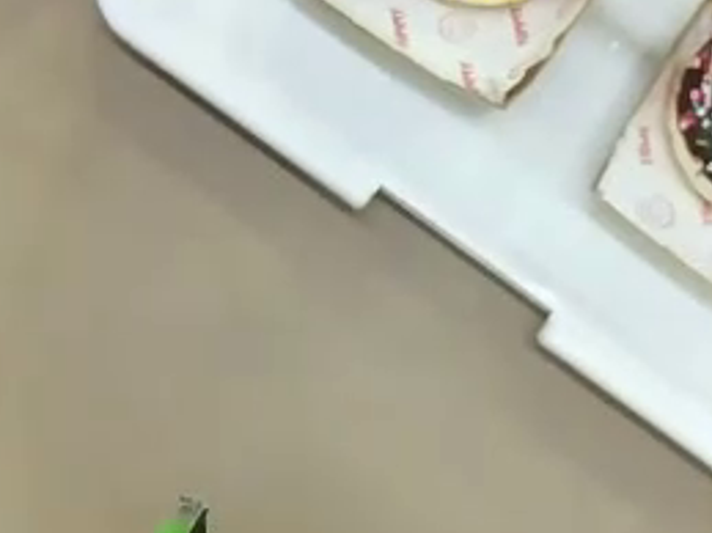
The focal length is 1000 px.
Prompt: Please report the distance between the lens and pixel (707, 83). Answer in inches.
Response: 17.8

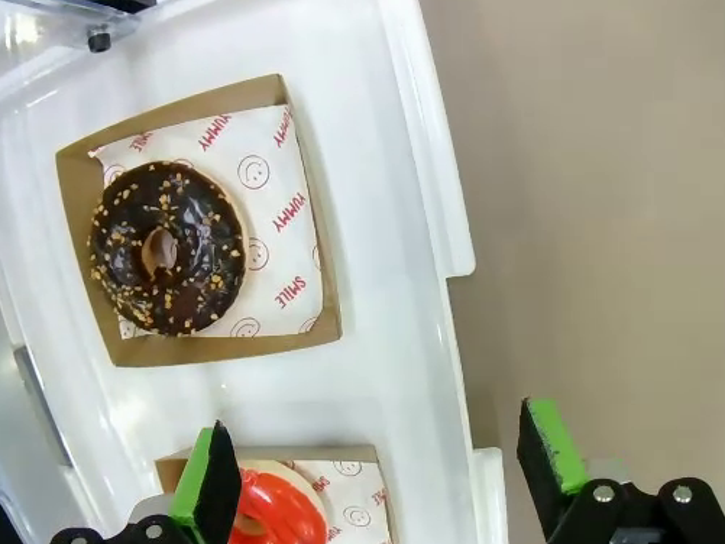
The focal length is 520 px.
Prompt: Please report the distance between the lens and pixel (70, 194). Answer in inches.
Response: 10.5

